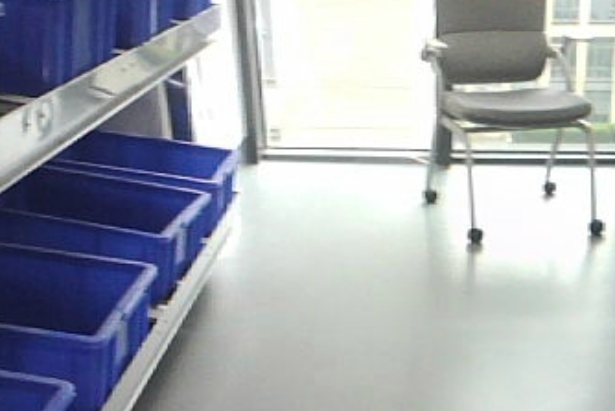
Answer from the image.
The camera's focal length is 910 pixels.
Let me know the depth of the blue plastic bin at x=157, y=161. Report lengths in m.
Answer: 2.579
